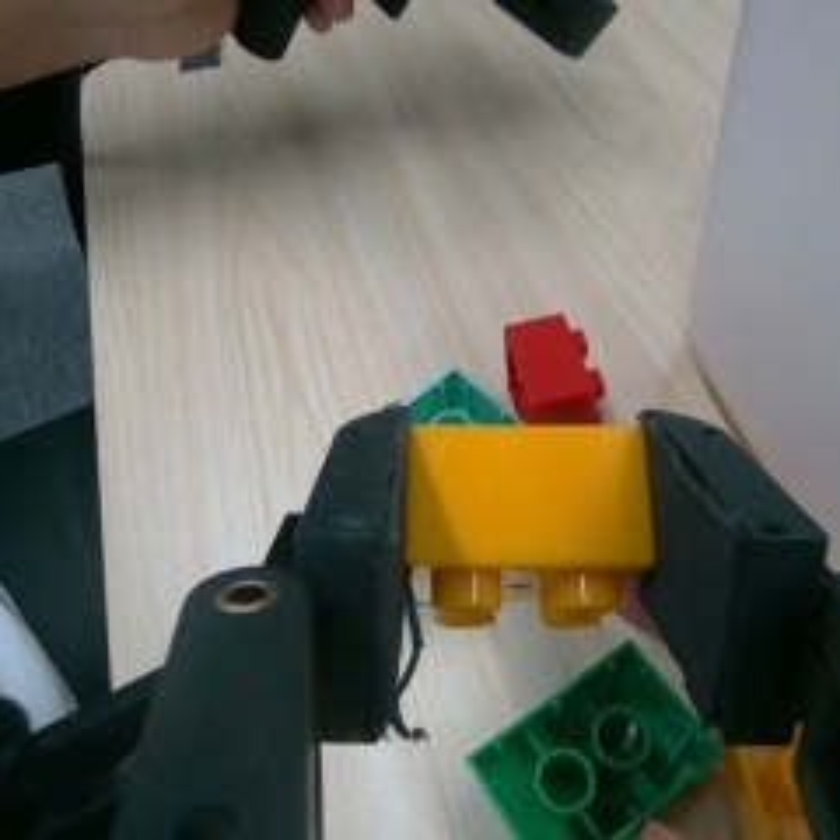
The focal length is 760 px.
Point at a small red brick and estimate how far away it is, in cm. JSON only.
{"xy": [551, 369], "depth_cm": 22.0}
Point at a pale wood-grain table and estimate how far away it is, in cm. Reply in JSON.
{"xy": [295, 264], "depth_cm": 30.0}
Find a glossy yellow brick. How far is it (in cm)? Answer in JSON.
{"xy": [526, 495], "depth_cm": 9.7}
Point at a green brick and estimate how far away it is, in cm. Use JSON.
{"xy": [589, 754], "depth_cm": 17.1}
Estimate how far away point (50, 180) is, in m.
1.389
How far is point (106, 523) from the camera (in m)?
0.239
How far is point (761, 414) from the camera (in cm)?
20.9
